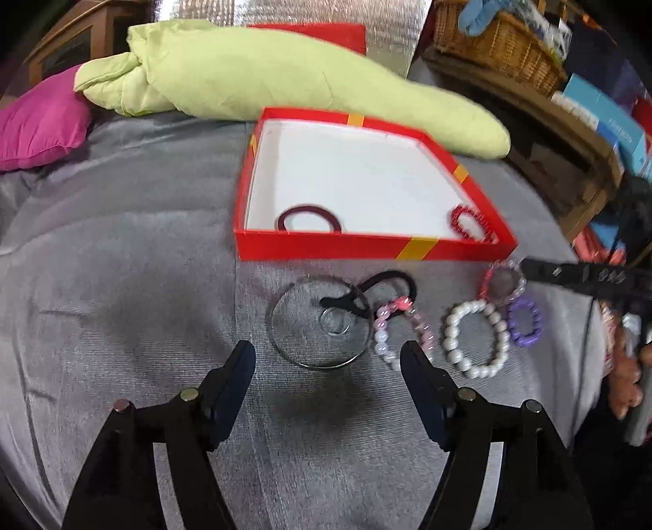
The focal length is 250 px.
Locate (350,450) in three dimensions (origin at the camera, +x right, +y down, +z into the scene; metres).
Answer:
(0.014, 0.093, 0.114)

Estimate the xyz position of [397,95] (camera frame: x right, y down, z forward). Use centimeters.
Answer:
(11.3, -29.3, 30.5)

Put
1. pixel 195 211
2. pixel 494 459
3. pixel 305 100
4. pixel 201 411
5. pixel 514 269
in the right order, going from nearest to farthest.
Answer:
pixel 201 411 → pixel 494 459 → pixel 195 211 → pixel 514 269 → pixel 305 100

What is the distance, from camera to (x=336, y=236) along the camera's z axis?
0.17m

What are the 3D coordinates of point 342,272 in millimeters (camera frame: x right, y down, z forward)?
(12, -5, 180)

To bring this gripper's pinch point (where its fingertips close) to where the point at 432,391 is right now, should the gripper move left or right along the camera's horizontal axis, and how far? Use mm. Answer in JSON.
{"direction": "right", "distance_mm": 38}

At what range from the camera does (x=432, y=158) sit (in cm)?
33.3

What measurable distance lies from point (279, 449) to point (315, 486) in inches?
1.16

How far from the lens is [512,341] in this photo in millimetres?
168

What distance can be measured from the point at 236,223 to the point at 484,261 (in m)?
0.23

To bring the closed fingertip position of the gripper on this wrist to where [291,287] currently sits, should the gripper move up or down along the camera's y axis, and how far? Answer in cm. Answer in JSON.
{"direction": "up", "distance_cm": 3.0}

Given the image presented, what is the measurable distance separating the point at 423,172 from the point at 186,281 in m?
0.30

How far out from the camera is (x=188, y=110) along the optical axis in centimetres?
27.5

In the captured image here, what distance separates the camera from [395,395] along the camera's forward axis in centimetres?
13.4

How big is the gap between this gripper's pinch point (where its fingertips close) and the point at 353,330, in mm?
30

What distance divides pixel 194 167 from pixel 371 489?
13.16 inches

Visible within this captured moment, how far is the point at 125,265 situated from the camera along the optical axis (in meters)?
0.15

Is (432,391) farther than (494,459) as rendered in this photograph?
No

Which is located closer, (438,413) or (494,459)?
(438,413)

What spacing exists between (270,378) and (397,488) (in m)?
0.10

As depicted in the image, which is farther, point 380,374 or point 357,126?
point 357,126

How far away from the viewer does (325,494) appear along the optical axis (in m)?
0.10

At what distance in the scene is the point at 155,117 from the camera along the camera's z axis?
28.6cm

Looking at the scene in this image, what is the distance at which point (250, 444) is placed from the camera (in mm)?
108

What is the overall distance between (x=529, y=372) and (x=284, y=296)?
21.6cm

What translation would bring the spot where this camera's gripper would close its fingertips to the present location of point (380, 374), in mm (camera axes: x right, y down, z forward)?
(33, 22, 11)

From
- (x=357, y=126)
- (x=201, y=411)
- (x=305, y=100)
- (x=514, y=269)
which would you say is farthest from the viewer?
(x=357, y=126)
